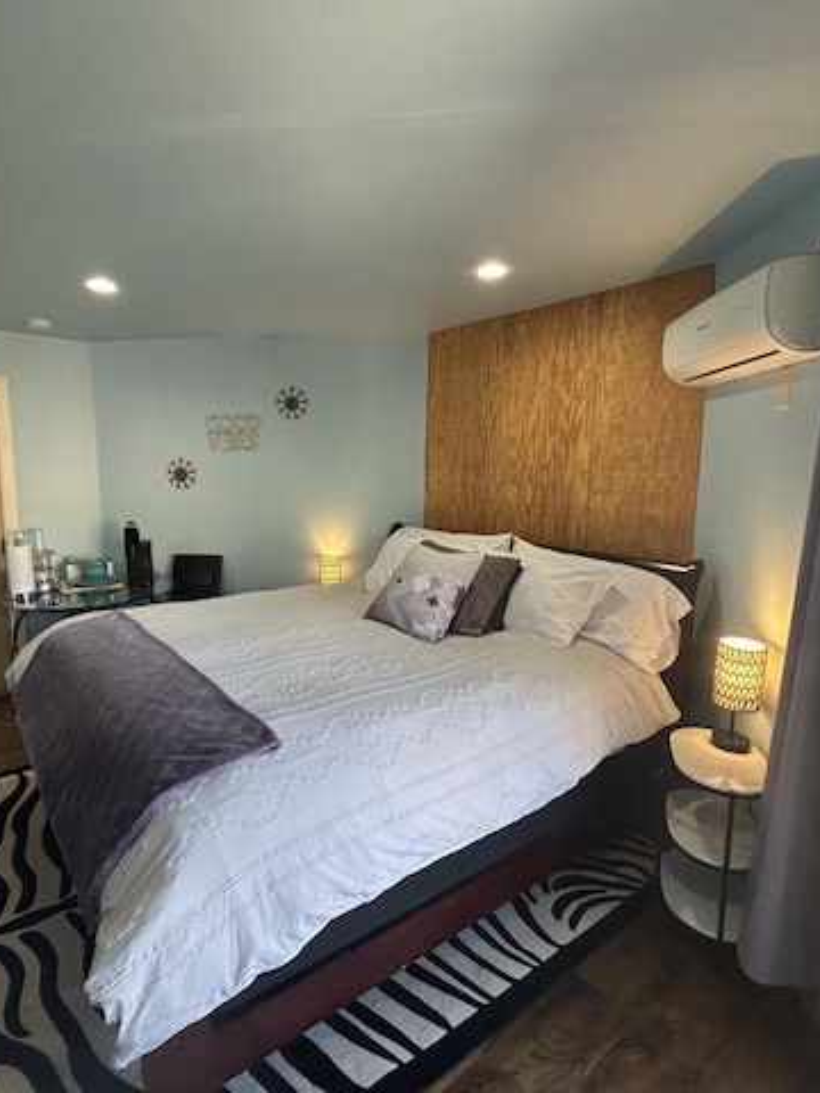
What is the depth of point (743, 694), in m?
1.843
